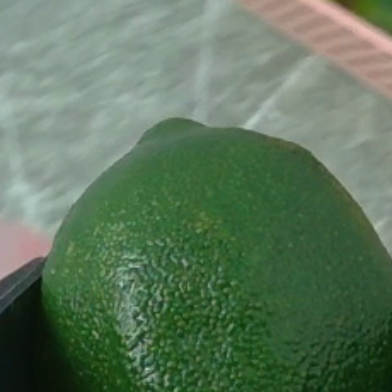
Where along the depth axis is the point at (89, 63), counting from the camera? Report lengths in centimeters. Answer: I'd say 53.5 centimeters.
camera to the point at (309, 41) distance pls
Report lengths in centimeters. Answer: Roughly 45.8 centimeters.
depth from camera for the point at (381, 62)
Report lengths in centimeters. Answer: Its depth is about 39.1 centimeters.
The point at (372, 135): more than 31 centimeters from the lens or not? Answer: Yes
